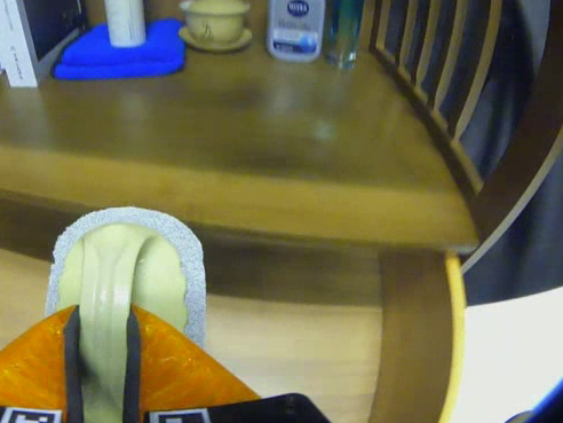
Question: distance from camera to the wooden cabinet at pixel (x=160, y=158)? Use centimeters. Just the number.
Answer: 25.3

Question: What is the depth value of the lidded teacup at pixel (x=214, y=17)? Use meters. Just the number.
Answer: 0.345

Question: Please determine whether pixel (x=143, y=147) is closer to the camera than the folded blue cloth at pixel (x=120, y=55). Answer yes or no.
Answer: yes

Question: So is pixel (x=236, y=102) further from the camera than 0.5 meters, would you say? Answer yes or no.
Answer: no

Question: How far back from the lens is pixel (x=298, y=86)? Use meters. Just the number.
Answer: 0.360

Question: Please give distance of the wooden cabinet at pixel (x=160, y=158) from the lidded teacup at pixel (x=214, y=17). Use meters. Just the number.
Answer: 0.212

